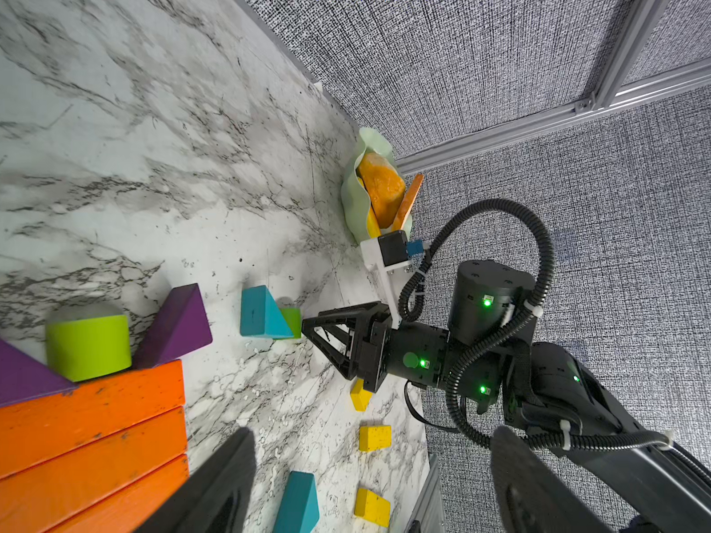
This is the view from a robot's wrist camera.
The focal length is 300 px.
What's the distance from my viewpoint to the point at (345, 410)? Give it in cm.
About 40.2 cm.
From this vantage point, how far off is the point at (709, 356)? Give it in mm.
About 514 mm.
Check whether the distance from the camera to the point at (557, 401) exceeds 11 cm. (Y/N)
Y.
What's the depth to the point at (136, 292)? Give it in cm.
About 19.8 cm.
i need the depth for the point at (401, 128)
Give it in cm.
About 65.5 cm.
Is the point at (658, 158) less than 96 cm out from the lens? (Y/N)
Y.
